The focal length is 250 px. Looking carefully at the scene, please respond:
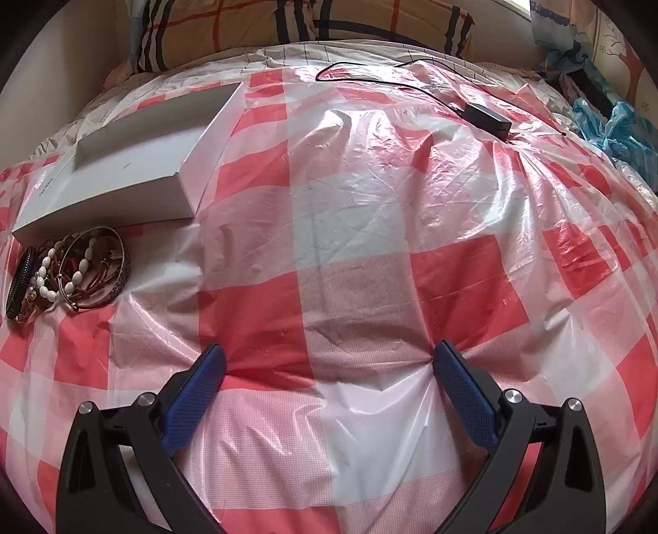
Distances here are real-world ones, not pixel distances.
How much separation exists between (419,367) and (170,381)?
10.0 cm

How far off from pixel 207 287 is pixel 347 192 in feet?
0.290

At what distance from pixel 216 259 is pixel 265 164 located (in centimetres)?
7.5

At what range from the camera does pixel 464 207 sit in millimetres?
130

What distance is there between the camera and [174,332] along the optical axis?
0.102m

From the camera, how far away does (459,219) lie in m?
0.126

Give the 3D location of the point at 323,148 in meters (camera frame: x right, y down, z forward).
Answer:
(-0.005, -0.082, 0.150)

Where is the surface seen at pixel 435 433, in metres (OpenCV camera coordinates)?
(0.040, 0.060, 0.077)

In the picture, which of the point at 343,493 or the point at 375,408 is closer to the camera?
the point at 343,493

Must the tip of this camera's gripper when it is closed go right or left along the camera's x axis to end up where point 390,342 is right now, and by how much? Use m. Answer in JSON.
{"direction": "right", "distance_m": 0.024}

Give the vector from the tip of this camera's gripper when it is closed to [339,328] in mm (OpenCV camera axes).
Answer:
(2, -15, -27)

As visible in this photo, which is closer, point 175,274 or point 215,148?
point 175,274

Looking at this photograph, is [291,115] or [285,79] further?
[285,79]

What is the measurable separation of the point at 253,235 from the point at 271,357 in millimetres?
62

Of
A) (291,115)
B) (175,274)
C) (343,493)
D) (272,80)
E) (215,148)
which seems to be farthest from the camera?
(272,80)

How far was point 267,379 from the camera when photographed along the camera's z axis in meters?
0.094

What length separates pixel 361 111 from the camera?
175 millimetres

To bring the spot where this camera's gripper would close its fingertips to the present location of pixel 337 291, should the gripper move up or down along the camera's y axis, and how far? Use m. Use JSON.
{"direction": "up", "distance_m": 0.030}

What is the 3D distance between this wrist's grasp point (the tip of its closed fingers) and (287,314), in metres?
0.037

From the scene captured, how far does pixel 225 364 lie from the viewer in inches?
3.88

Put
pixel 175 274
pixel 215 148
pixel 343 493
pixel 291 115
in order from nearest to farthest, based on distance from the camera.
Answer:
1. pixel 343 493
2. pixel 175 274
3. pixel 215 148
4. pixel 291 115

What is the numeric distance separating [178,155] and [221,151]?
0.179ft

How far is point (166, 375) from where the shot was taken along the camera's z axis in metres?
0.088

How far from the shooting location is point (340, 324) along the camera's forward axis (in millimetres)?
103

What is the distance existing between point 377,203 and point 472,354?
0.089 metres

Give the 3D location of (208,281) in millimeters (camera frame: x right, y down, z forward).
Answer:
(-60, 3, 114)

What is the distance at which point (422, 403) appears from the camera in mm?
87
